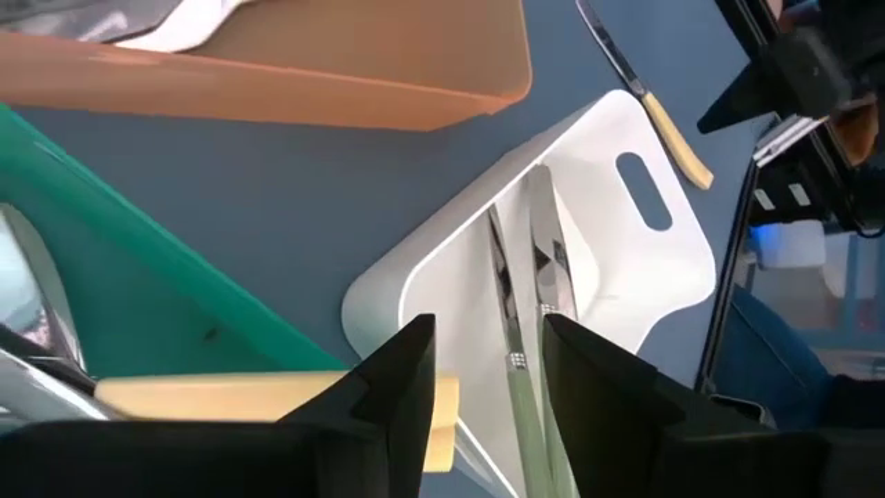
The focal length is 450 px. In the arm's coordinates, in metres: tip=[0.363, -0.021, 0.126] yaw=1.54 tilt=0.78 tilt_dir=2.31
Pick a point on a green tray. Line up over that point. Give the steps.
Green tray: at (152, 282)
Going straight down, the gripper lands at: (310, 330)
Gap right in the image: about -0.068 m
Gap up in the image: about 0.020 m
Image right, in the arm's axes = (cos(yaw), sin(yaw)) = (cos(1.54), sin(1.54)) = (0.031, 1.000)
Image up, in the arm's axes = (-sin(yaw), cos(yaw)) = (-1.000, 0.031)
Move = gap right * image right + gap up * image up = -0.068 * (0.031, 1.000) + 0.020 * (-1.000, 0.031) = (-0.022, -0.067) m
New position = tip + move = (0.363, -0.021) + (-0.022, -0.067) = (0.341, -0.088) m
Distance to move = sqrt((-0.022)^2 + (-0.067)^2) = 0.071 m
Lined up before the move (within 0.02 m)? 0.071 >= 0.02, so no
